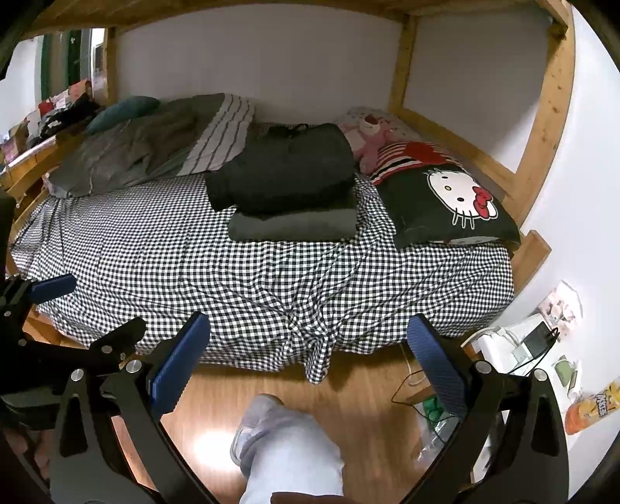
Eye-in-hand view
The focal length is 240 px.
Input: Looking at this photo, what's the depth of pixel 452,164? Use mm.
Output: approx. 697 millimeters
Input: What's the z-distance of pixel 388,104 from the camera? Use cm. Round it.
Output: approx. 129 centimeters
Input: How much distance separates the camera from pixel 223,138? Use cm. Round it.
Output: approx. 81 centimeters
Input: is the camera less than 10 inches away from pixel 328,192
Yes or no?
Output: no
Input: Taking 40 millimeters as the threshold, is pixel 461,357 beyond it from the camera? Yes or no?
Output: yes
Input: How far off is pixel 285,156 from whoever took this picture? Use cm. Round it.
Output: approx. 50 centimeters
